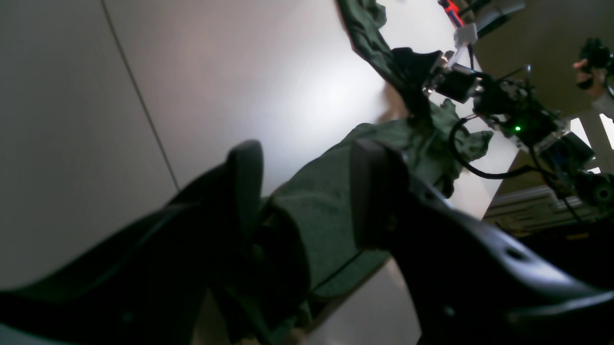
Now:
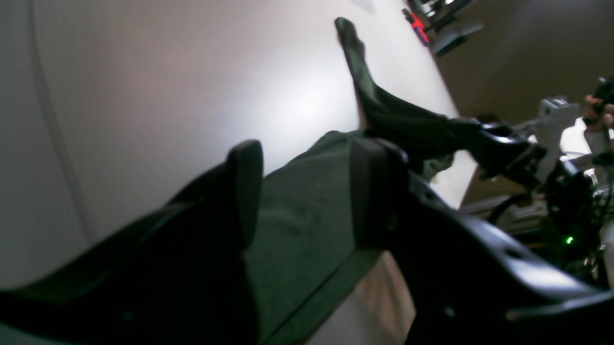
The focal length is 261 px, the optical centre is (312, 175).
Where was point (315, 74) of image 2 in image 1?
[347, 70]
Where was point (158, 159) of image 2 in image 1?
[222, 151]
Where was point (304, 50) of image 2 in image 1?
[337, 48]
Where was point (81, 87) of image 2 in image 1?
[166, 95]
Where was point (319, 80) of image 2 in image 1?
[351, 76]
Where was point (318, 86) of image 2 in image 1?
[350, 81]
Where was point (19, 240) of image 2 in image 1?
[136, 209]
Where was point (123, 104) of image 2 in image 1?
[196, 107]
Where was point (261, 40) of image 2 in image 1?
[298, 43]
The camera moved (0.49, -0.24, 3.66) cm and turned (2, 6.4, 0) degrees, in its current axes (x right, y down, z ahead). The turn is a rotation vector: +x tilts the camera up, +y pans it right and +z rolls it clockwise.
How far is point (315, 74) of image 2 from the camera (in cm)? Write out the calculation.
In image 1: (347, 70)
Lens distortion: small
Corrected for the turn = (347, 70) rotated by (-2, -6.4, 0) degrees = (317, 81)
Disparity in y = 81 - 74 = 7 px, too small to triangulate
Depth by eye ≈ 38.0 cm
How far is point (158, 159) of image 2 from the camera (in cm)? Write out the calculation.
In image 1: (222, 151)
Lens distortion: small
Corrected for the turn = (222, 151) rotated by (-2, -6.4, 0) degrees = (188, 159)
Disparity in x = 188 - 158 = 30 px
Pixels from centre = 188 - 312 = -124 px
Depth = (focal length * move right - pixels from centre * move ahead) / disparity = (261 * 0.49 - (-124) * 3.66) / 30 = (127.89 - (-453.84)) / 30 = 581.73 / 30 = 19.4 cm
